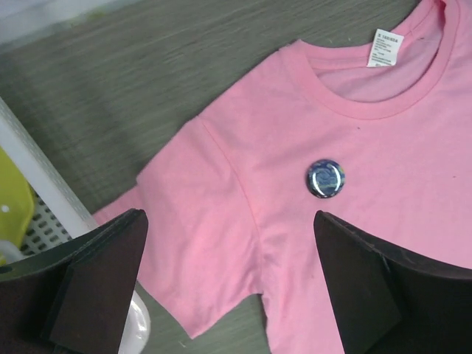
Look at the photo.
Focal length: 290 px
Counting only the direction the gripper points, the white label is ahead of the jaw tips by 235 millimetres.
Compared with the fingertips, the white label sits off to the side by 172 millimetres right.
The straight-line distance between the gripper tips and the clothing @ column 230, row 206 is 179 millimetres.
